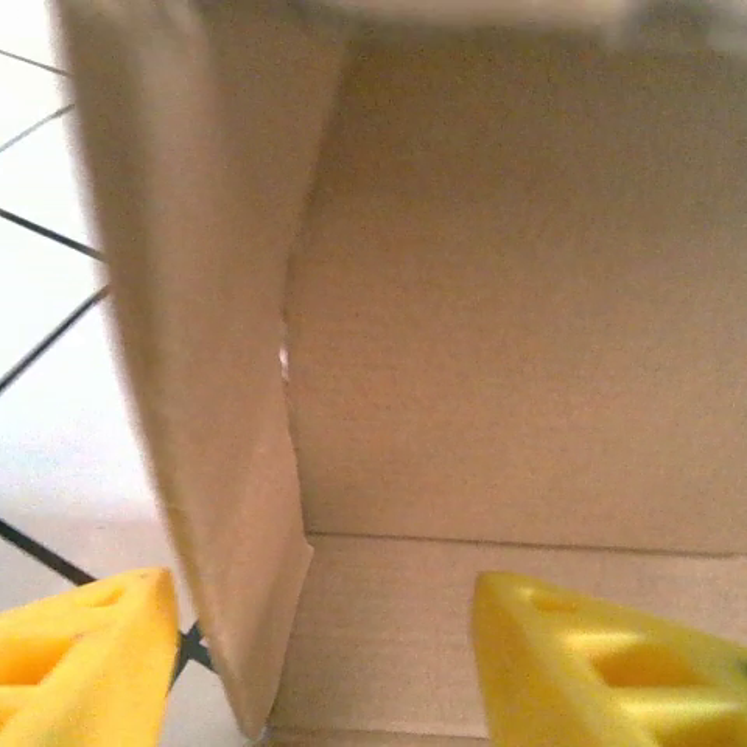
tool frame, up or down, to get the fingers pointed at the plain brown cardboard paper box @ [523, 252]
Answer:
up
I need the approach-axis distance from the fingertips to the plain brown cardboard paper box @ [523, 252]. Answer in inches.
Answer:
1.1 inches
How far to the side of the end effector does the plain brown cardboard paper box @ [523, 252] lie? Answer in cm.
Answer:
3.1 centimetres right
